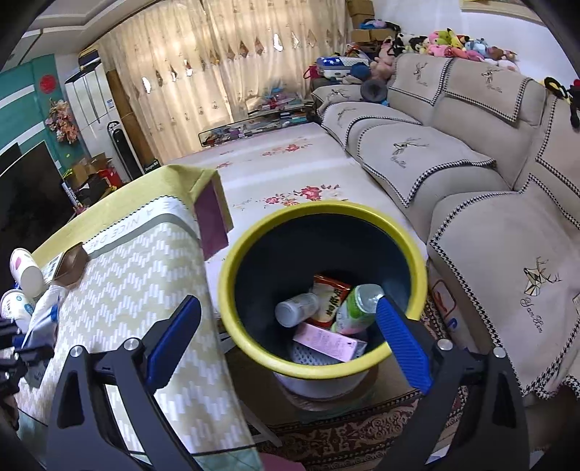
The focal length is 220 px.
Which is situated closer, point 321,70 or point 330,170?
point 330,170

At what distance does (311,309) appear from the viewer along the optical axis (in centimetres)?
38.0

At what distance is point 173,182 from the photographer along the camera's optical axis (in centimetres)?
36.2

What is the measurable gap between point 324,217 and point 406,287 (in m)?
0.149

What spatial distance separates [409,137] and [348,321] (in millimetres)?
961

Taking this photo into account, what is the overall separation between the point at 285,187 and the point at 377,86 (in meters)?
1.309

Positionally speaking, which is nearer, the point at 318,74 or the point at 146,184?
the point at 146,184

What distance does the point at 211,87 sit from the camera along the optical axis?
6.972 ft

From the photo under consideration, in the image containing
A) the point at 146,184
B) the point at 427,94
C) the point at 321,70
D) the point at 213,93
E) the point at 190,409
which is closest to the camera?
the point at 190,409

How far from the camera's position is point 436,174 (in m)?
0.665

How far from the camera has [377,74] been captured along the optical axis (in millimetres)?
1515

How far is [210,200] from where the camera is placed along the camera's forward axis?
515 millimetres

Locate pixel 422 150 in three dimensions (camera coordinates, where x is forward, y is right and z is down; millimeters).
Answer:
(765, 568, -370)

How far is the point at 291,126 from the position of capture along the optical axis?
2154mm

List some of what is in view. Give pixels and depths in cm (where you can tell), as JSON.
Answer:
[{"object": "patterned rug", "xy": [362, 427]}, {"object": "bin", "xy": [250, 232], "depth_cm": 29.1}, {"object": "beige sofa", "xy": [471, 174], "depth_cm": 63.7}]

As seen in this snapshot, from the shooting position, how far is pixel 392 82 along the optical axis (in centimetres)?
143.0

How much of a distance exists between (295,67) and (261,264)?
8.814 ft

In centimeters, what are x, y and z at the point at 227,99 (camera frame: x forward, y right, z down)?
(229.2, -74.1, -170.9)
